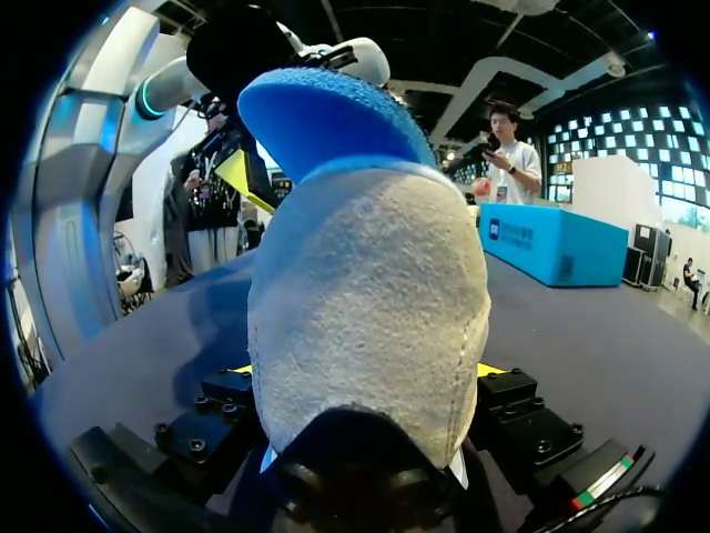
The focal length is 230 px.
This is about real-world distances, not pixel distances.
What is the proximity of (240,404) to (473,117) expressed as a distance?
7.282 metres

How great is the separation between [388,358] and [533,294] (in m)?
0.358

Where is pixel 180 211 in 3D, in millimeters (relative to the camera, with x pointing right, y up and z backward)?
(-2303, 745, -2056)

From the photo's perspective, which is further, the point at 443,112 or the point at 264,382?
the point at 443,112

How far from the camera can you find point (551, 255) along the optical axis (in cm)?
32.5

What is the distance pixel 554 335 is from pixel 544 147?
23.627ft

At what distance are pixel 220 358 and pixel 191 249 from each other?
1.421m

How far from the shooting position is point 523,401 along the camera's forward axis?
0.200 ft

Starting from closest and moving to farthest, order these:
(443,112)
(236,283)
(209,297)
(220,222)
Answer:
(209,297) → (236,283) → (220,222) → (443,112)

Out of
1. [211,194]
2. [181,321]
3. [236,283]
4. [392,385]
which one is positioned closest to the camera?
[392,385]

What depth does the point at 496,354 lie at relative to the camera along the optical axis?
0.567 ft

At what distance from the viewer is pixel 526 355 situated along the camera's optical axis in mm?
166

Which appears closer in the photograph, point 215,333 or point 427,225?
point 427,225

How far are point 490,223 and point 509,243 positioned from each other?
117 mm

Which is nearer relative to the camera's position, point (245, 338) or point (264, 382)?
point (264, 382)

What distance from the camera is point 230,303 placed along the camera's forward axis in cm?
25.2

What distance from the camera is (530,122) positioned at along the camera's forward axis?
4.423 metres

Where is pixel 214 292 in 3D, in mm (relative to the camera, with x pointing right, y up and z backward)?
(-223, -28, -280)

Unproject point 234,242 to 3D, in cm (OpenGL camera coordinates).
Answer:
(-88.9, 19.9, -133.4)

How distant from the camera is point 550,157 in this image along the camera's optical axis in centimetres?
438.2

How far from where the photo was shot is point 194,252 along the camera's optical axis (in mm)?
1149

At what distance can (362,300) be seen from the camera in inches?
1.87

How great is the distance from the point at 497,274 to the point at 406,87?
5.937m
